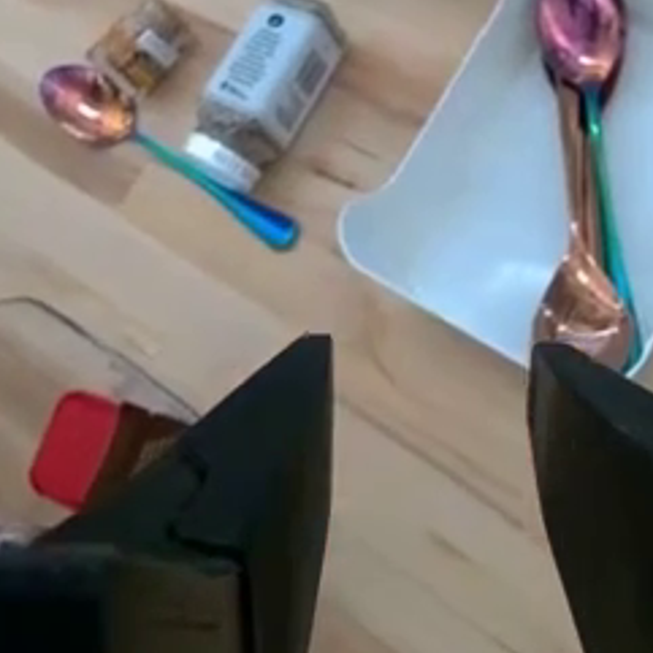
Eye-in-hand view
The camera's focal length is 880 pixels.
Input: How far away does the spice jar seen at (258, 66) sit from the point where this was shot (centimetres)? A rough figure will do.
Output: Approximately 47 centimetres
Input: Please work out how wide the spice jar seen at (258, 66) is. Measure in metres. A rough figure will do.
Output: Approximately 0.06 metres
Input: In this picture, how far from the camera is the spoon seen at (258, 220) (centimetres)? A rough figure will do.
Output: Approximately 48 centimetres
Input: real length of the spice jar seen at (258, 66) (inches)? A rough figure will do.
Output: Approximately 4 inches
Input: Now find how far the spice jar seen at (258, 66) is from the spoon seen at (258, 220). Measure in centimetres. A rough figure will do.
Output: Approximately 8 centimetres
